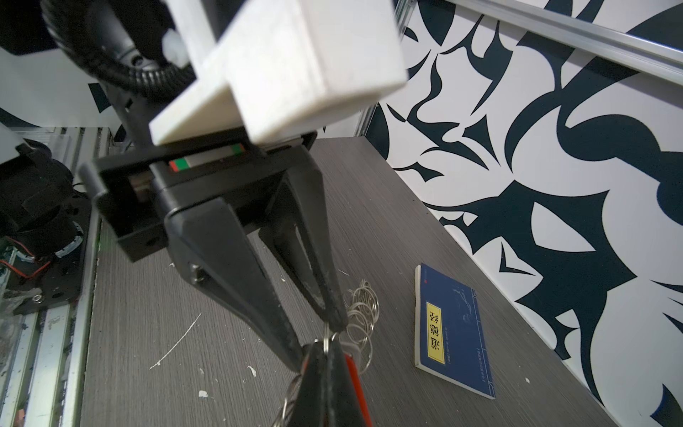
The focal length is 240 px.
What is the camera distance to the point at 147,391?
0.285 metres

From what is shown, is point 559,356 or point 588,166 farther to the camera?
point 559,356

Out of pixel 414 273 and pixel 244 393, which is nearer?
pixel 244 393

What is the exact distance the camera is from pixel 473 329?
1.433 feet

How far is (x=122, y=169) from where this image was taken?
0.086 m

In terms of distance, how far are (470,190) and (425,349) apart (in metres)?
0.387

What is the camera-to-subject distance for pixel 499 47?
496 mm

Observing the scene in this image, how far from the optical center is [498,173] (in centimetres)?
53.7

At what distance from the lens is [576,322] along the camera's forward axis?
1.494 feet

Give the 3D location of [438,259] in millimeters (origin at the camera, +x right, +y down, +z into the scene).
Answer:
(257, 95, 548)

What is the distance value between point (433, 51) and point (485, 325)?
62.0 centimetres

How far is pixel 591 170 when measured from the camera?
413 millimetres

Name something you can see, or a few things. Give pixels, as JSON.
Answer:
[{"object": "tag", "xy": [356, 377]}]

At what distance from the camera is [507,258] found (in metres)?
0.543

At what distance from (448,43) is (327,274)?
69.6 centimetres

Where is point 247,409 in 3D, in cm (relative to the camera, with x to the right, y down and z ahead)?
(-9.8, 22.5, 29.7)

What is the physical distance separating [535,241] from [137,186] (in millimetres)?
651

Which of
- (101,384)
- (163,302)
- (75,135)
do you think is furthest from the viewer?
(75,135)
